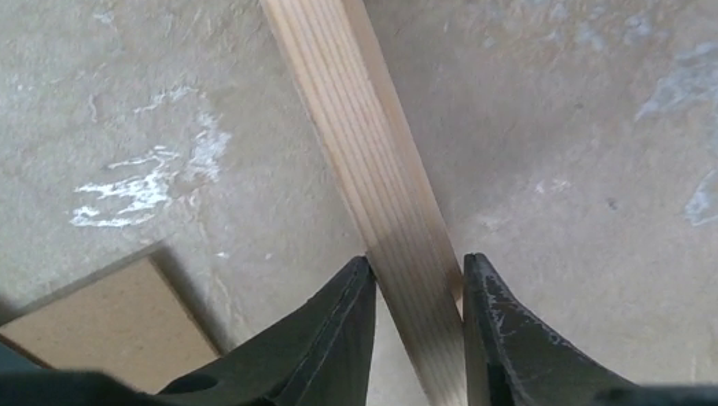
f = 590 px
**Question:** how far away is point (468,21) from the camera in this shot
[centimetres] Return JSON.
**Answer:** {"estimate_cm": 14.9}

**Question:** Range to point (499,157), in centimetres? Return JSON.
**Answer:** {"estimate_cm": 16.0}

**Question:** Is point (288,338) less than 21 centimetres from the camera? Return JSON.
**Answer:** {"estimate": true}

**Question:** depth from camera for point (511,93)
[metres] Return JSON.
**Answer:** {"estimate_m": 0.155}

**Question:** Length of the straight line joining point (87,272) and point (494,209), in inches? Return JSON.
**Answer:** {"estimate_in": 4.3}

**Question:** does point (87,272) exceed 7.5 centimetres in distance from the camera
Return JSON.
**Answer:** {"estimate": true}

